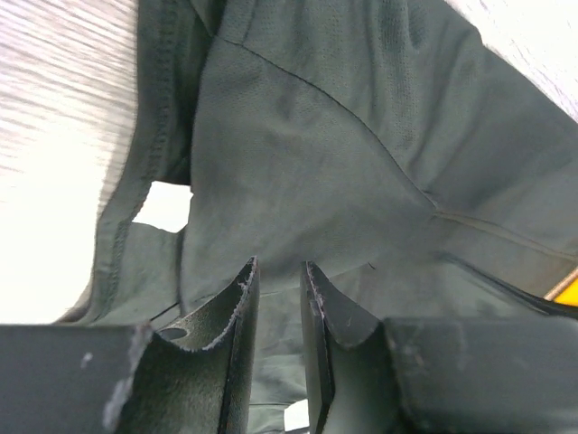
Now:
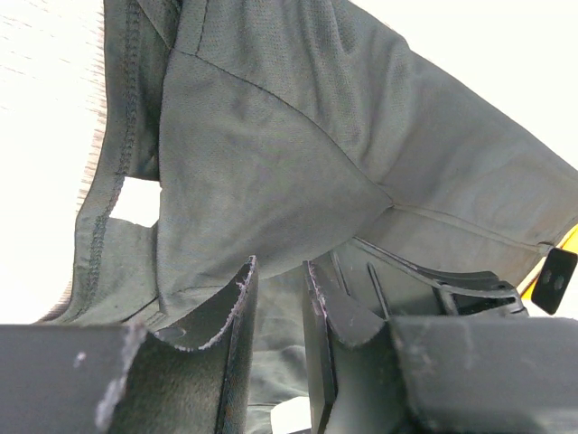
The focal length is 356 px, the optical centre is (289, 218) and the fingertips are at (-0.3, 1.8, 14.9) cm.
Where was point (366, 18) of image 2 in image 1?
[440, 6]
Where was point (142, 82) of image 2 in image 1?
[176, 73]
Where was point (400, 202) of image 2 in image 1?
[444, 211]
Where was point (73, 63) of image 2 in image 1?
[100, 49]
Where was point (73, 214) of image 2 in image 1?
[95, 217]
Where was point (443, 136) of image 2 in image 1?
[501, 142]
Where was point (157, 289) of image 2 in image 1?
[180, 295]
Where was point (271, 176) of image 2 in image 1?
[311, 181]
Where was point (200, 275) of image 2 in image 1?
[225, 282]
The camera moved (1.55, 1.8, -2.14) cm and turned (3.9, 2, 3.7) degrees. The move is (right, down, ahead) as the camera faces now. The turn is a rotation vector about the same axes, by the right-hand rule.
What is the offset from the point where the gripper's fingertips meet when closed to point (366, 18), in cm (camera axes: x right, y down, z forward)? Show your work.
Match in image 1: (440, 6)
Lens distortion: small
With the camera's turn undone = (440, 6) rotated by (-3.9, -2, -3.7) degrees = (408, 32)
Shift in x = 408 - 366 = 42 px
Pixels from centre = 408 - 289 = 119 px
Depth = (focal length × move right - pixels from centre × move ahead) / shift = (356 × 1.55 - 119 × (-2.14)) / 42 = (551.8 - (-254.66)) / 42 = 806.46 / 42 = 19.2 cm
Right of the camera = (x - centre x) × depth / focal length = (366 - 289) × 19.2 / 356 = 4.2 cm
Down from the camera = (y - centre y) × depth / focal length = (18 - 218) × 19.2 / 356 = -10.8 cm
Offset = (right, down, depth) - fingertips = (4.2, -10.8, 19.2) - (-0.3, 1.8, 14.9) = (4.5, -12.6, 4.3) cm
Is that point where the fingertips would close? no
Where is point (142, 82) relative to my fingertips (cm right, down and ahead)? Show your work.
Match in image 1: (176, 73)
Lens distortion: small
With the camera's turn undone = (176, 73) rotated by (-3.9, -2, -3.7) degrees = (157, 107)
Shift in y = 107 - 82 = 25 px
Pixels from centre = 107 - 218 = -111 px
Depth = (focal length × move down - pixels from centre × move ahead) / shift = (356 × 1.8 - (-111) × (-2.14)) / 25 = (640.8 - 237.54) / 25 = 403.26 / 25 = 16.1 cm
Right of the camera ≈ -6.8 cm
Down from the camera ≈ -6.2 cm
Offset = (right, down, depth) - fingertips = (-6.8, -6.2, 16.1) - (-0.3, 1.8, 14.9) = (-6.5, -8.0, 1.2) cm
Is that point where the fingertips would close? no
